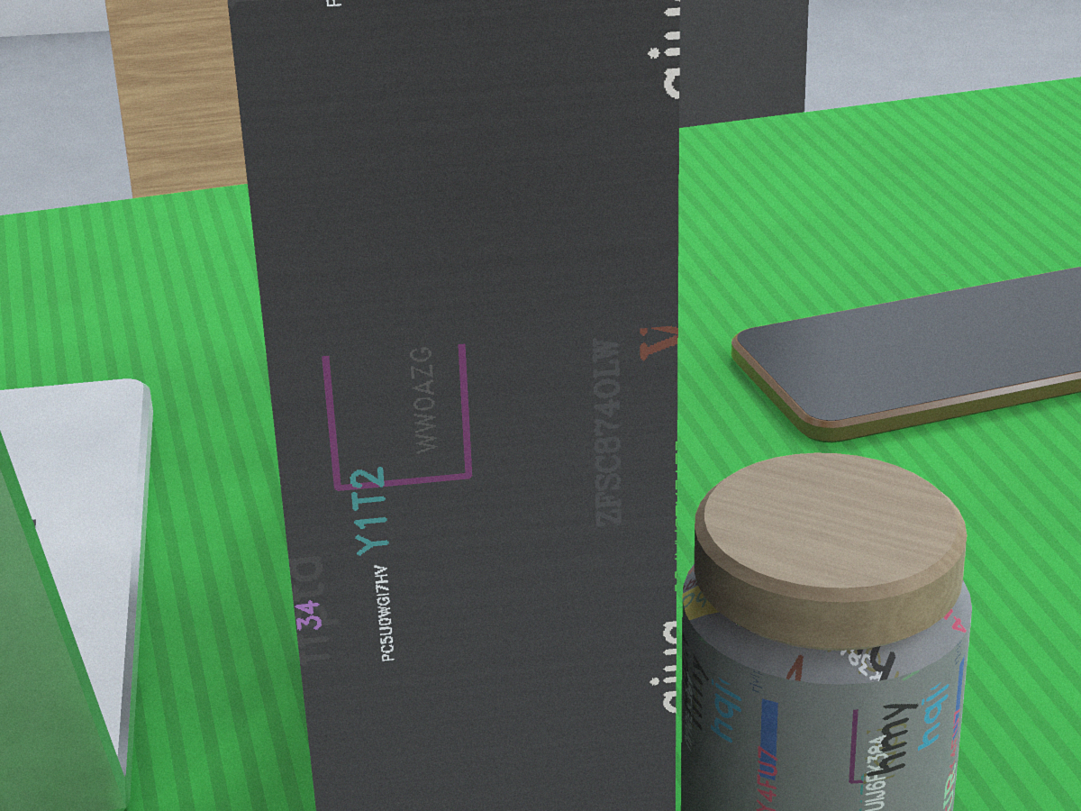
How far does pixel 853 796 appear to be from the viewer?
1.323ft

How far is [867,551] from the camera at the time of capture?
394 mm

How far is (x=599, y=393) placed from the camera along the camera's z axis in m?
0.268

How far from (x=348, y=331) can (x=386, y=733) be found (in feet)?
0.220

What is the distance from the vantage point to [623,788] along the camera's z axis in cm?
30.3

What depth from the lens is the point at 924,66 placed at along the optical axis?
3.009 meters

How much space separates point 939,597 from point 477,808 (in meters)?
0.129

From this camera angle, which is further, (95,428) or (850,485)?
(95,428)

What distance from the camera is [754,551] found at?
39.5cm

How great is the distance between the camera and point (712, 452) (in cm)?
64.6

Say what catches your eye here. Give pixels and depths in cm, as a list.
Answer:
- jar (823, 640): 38.7 cm

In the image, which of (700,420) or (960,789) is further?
(700,420)

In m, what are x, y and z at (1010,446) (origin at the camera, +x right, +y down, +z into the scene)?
(0.154, 0.013, 0.644)

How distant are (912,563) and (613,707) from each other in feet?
0.376

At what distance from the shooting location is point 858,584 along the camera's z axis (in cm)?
38.4

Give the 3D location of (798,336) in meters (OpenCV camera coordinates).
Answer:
(0.092, -0.024, 0.698)

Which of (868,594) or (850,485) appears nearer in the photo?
(868,594)

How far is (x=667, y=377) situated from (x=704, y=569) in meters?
0.139
